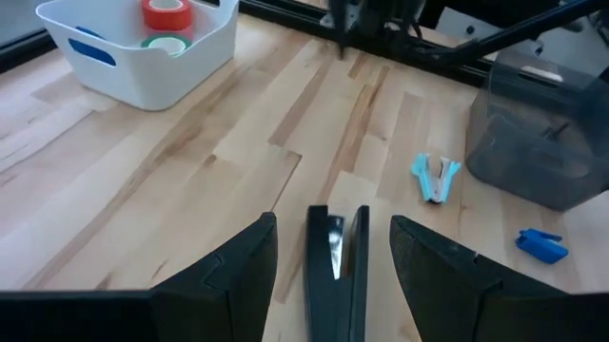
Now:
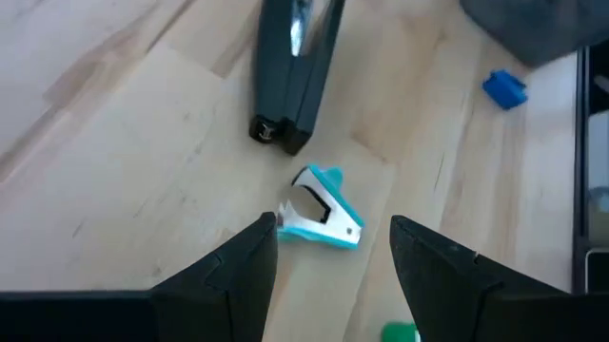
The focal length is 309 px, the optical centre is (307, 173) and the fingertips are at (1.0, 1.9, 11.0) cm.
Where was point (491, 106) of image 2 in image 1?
[534, 264]
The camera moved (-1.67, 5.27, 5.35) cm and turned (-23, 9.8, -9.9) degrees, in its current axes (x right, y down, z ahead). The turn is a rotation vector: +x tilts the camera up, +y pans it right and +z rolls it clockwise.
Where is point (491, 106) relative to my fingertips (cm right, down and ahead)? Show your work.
Same point in image 1: (534, 264)
Lens distortion: small
Corrected for the turn = (534, 264) rotated by (23, -9.8, 9.9) degrees = (446, 163)
Disparity in y = 163 - 106 = 57 px
Pixels from centre = 163 - 173 = -10 px
Depth = (focal length · move down - pixels from centre · move ahead) / disparity = (309 · 5.27 - (-10) · 5.35) / 57 = (1628.43 - (-53.5)) / 57 = 1681.93 / 57 = 29.5 cm
Right of the camera ≈ 17.8 cm
Down from the camera ≈ -6.5 cm
Offset = (right, down, depth) - fingertips = (17.8, -6.5, 29.5) - (1.0, 1.9, 11.0) = (16.8, -8.4, 18.5) cm
Would closing now pinch that exact spot? no
